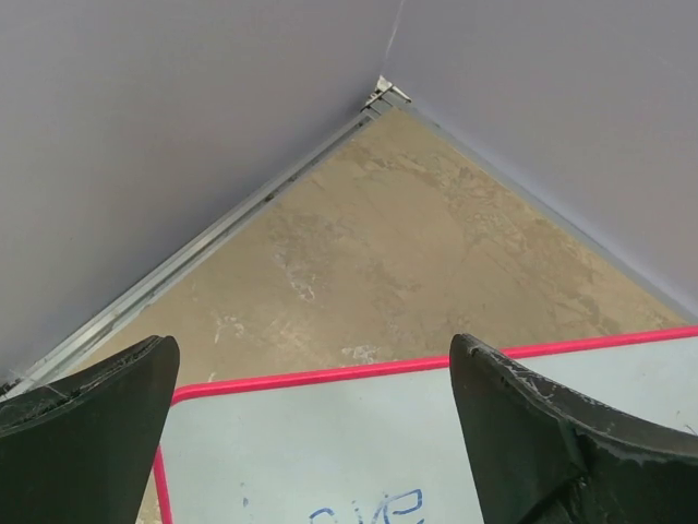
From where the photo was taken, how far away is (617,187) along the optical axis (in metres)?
0.61

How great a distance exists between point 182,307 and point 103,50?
10.65 inches

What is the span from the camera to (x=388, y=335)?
0.54 meters

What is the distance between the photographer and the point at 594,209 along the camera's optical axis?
25.81 inches

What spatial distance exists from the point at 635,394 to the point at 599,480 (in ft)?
0.98

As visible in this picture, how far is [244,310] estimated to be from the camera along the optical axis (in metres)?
0.52

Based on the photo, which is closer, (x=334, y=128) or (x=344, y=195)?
(x=344, y=195)

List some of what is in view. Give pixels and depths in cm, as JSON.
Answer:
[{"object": "whiteboard", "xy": [325, 437], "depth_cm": 39.0}]

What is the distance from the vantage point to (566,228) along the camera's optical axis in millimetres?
670

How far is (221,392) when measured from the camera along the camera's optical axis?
13.94 inches

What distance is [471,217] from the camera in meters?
0.64

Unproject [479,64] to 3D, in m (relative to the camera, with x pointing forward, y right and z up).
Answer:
(0.630, 0.174, 0.263)

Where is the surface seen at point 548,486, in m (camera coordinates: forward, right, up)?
(0.082, 0.035, -0.039)

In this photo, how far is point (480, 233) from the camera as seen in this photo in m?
0.64

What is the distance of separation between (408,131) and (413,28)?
0.454ft

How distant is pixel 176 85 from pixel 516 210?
0.48m

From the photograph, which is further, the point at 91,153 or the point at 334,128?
the point at 334,128
